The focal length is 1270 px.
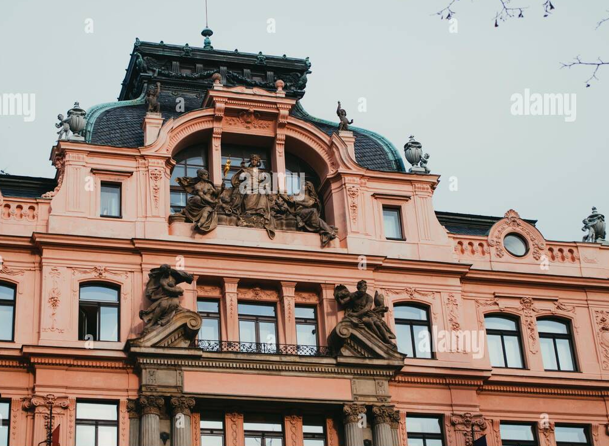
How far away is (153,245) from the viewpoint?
37.6 m

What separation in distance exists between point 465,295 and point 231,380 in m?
8.86

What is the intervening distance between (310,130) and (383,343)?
7.89m

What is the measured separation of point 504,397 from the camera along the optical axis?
39.3 m

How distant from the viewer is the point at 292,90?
45.9 meters

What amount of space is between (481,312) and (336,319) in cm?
517

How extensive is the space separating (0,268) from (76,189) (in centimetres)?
344

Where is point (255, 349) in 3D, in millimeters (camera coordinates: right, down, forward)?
(-1425, 3714, 37194)

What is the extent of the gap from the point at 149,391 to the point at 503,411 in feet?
36.7

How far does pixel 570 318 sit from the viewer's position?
1629 inches

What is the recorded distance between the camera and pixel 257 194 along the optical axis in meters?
40.0

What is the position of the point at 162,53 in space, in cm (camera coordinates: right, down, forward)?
(-506, -602, 4496)

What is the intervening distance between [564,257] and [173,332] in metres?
14.1

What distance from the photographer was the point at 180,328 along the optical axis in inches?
1410

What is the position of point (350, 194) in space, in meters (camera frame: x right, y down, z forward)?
(1.46, -0.92, 40.61)

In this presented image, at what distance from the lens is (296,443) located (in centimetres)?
3624

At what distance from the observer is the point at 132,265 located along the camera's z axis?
3758 cm

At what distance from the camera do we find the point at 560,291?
41.7 metres
